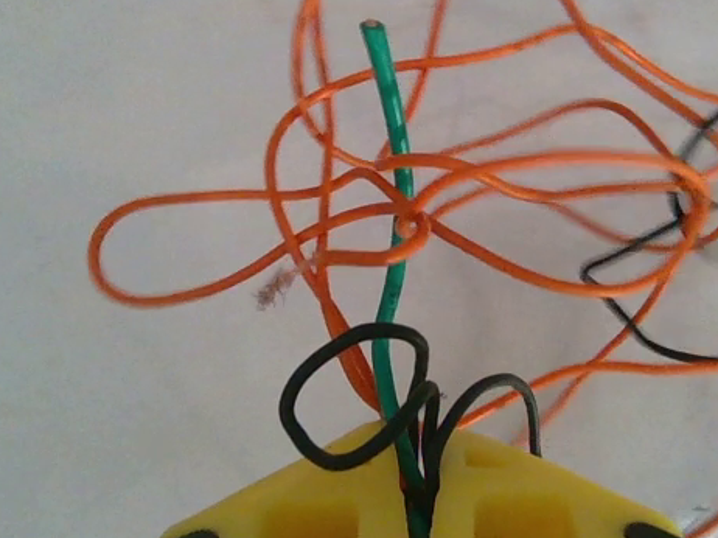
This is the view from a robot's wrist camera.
Input: I want to know how far pixel (19, 440) is from pixel (641, 131). Measure in meters.
Output: 0.180
Input: Compare the depth of pixel (706, 506) and pixel (19, 440); which is closer to the camera?
Output: pixel (706, 506)
Input: is pixel (620, 87) closer than 0.09 m to the camera
Yes or no?
Output: no
Input: Estimate the distance from the camera to pixel (512, 252). Measure in meters.
Output: 0.145
